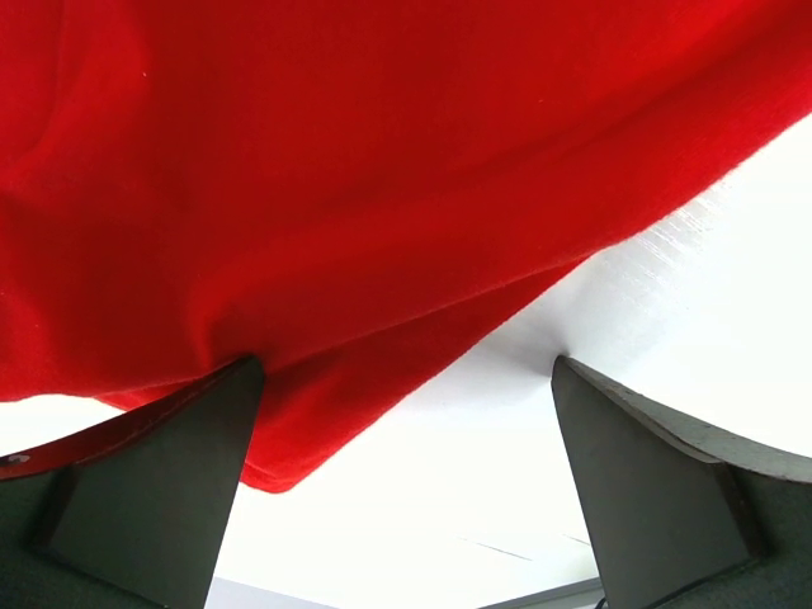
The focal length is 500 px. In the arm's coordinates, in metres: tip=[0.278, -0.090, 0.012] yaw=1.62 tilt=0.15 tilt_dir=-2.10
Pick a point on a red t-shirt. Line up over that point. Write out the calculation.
Red t-shirt: at (381, 190)
Spot straight below the gripper: (402, 369)
Offset right in the picture ≈ -0.003 m
Offset up in the picture ≈ 0.063 m
Picture right, in the arm's axes = (cos(yaw), sin(yaw)) = (cos(1.62), sin(1.62)) = (-0.049, 0.999)
Picture up, in the arm's axes = (-sin(yaw), cos(yaw)) = (-0.999, -0.049)
Move = offset right · picture right + offset up · picture up = -0.003 · (-0.049, 0.999) + 0.063 · (-0.999, -0.049) = (-0.063, -0.006) m
Target = tip + move = (0.278, -0.090) + (-0.063, -0.006) = (0.215, -0.096) m
Distance to move = √((-0.063)² + (-0.006)²) = 0.063 m
Lined up to begin with (within 0.02 m)? 0.063 ≥ 0.02, so no
